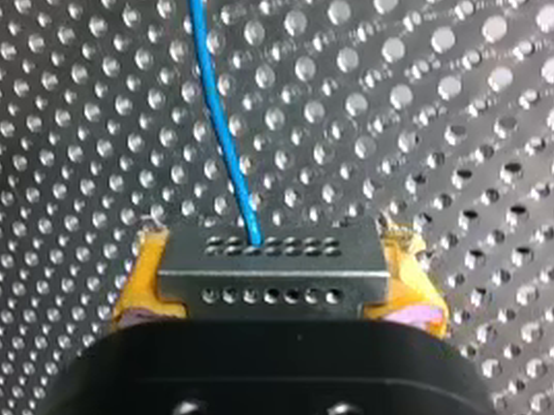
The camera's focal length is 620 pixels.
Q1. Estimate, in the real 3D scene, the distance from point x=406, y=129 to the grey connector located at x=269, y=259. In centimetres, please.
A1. Best guess: 17.4 centimetres.

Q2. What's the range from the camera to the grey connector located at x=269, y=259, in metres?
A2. It's 0.113 metres away.

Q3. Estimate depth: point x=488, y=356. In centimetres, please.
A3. It's about 29.7 centimetres away.

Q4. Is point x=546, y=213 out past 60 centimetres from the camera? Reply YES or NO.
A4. NO

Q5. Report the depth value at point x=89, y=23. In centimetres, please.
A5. About 30.9 centimetres from the camera.

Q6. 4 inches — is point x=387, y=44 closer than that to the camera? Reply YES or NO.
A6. NO

